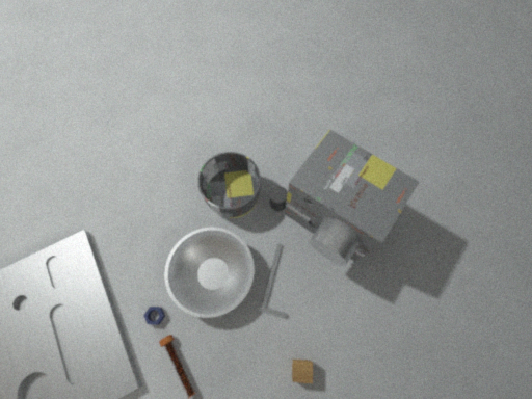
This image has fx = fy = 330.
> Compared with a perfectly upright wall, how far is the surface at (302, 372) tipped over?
90 deg
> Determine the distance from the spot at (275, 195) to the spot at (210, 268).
11.8 centimetres
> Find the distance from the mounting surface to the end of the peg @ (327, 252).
2.8 centimetres
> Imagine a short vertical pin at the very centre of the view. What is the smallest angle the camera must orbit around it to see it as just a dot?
21 deg
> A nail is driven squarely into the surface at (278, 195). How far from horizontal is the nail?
88 deg
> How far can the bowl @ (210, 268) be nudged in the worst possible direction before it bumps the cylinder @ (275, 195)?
5.9 centimetres
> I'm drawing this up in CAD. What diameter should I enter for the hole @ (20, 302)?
1.7 centimetres
